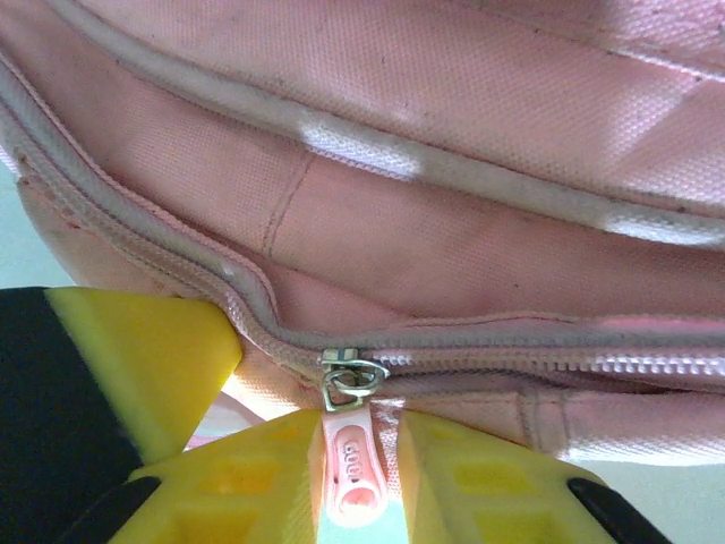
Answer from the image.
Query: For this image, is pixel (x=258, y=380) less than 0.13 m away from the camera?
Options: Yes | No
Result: Yes
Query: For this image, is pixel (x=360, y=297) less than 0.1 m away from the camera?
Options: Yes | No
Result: Yes
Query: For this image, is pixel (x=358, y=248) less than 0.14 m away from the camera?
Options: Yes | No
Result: Yes
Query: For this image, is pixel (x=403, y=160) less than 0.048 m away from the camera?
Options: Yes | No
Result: No
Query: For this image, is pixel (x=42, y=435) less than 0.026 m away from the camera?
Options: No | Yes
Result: No
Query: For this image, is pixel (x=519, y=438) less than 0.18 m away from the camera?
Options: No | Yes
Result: Yes
